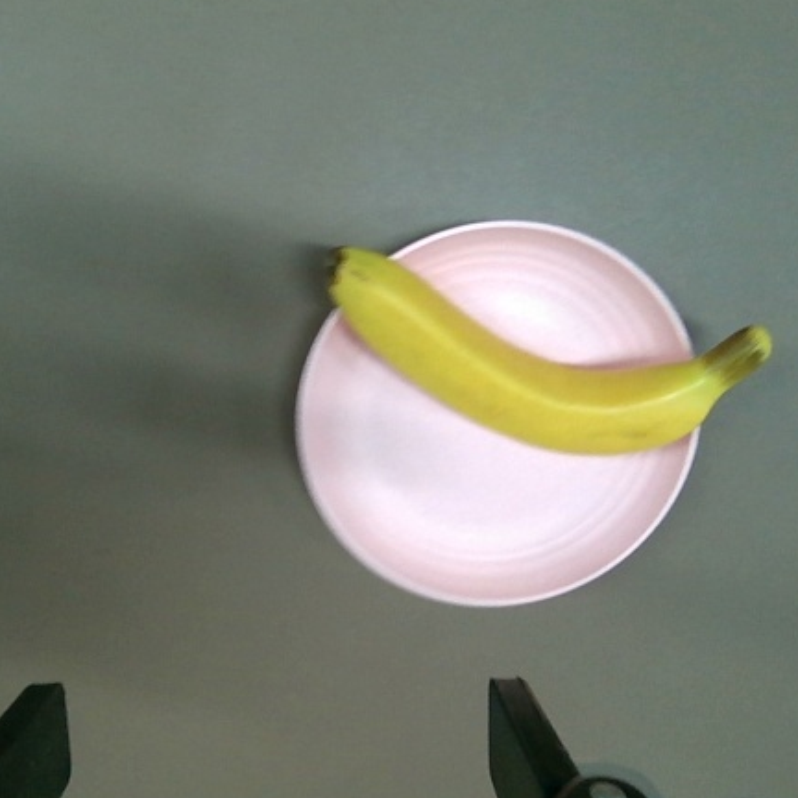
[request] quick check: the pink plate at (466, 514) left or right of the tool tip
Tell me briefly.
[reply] Easy: right.
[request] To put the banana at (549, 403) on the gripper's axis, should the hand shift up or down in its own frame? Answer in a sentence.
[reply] It's up in the gripper's frame.
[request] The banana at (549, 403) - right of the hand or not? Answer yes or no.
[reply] Yes.
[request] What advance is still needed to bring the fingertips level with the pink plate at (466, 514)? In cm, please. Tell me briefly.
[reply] Still 21.8 cm.
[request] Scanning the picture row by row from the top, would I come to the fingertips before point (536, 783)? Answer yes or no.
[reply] Yes.
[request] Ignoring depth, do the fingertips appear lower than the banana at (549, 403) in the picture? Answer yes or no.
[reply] Yes.
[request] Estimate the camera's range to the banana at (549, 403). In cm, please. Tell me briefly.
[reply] Approximately 33.1 cm.
